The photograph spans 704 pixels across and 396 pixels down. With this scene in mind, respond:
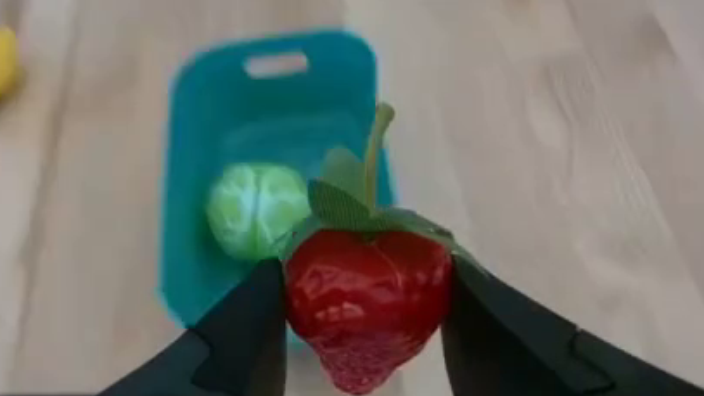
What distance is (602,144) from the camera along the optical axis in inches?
11.55

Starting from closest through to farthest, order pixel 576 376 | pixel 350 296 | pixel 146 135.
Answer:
1. pixel 576 376
2. pixel 350 296
3. pixel 146 135

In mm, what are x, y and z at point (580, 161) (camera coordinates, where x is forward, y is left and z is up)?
(290, -114, 18)

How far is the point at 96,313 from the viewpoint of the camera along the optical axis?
262 millimetres

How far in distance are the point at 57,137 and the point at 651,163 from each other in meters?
0.322

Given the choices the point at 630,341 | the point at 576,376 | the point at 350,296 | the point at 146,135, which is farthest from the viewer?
the point at 146,135

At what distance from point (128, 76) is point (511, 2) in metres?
0.239

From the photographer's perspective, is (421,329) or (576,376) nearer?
(576,376)

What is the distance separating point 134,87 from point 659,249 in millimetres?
294

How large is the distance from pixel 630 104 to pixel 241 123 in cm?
20.7

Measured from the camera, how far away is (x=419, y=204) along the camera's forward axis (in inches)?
11.11

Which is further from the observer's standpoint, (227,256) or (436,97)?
(436,97)

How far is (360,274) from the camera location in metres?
0.089

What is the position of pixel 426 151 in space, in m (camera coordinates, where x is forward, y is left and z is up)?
(0.297, -0.038, 0.025)

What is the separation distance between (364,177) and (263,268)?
0.085 feet

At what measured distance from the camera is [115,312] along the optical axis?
26.2cm

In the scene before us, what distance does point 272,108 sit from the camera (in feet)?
0.991

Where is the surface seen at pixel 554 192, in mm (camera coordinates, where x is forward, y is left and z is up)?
(282, -98, 3)

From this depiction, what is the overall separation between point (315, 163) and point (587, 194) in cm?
13.5

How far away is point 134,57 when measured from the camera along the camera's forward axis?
340 mm

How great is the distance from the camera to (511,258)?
10.50 inches

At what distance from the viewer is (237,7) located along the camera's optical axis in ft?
1.167

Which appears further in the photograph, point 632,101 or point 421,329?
point 632,101
